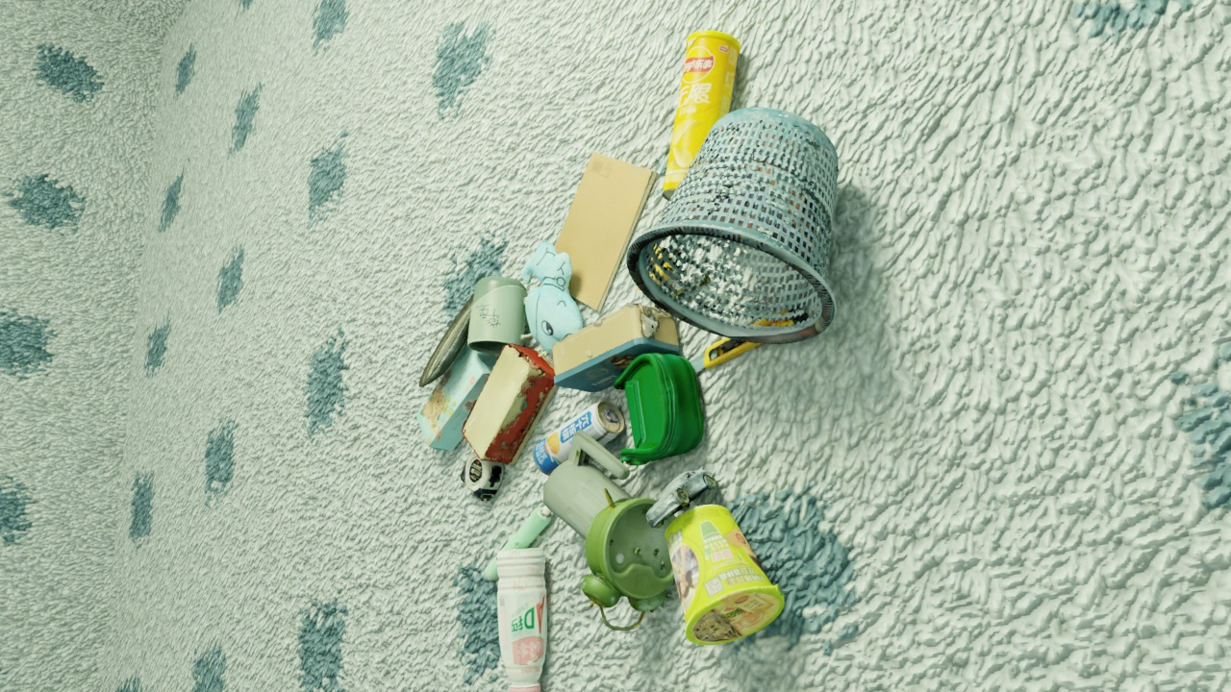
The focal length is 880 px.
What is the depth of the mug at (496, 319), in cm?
134.7
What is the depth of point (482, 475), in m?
1.328
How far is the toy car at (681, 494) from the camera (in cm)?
101.2
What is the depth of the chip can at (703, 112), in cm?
113.5
